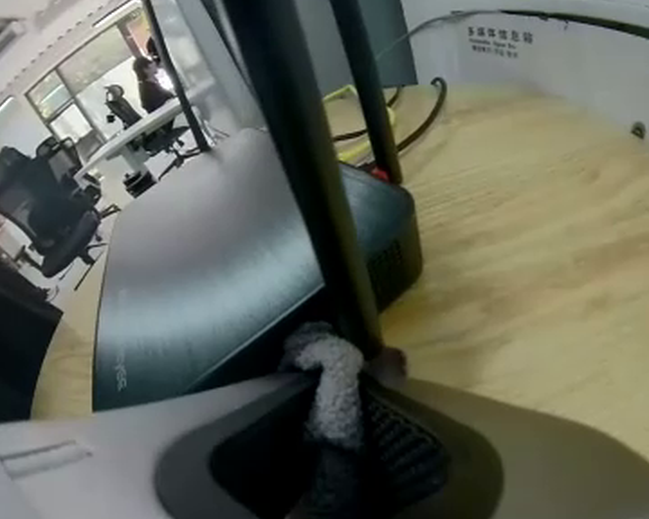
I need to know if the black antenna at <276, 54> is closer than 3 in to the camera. yes
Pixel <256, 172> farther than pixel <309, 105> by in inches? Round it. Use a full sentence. Along the optical axis, pixel <256, 172> lies beyond pixel <309, 105> by 5 in.
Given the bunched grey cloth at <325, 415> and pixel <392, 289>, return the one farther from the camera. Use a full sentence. In this photo, of the bunched grey cloth at <325, 415> and pixel <392, 289>, the more distant one is pixel <392, 289>.
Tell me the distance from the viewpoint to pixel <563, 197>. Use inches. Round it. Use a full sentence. In camera coordinates, pixel <563, 197> has a depth of 5 in.
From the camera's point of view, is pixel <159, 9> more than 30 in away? no
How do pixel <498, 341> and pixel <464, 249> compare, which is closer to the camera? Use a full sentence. In the comparison between pixel <498, 341> and pixel <464, 249>, the closer to the camera is pixel <498, 341>.
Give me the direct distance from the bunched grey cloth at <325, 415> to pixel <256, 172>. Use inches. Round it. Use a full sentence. The bunched grey cloth at <325, 415> and pixel <256, 172> are 6 in apart.
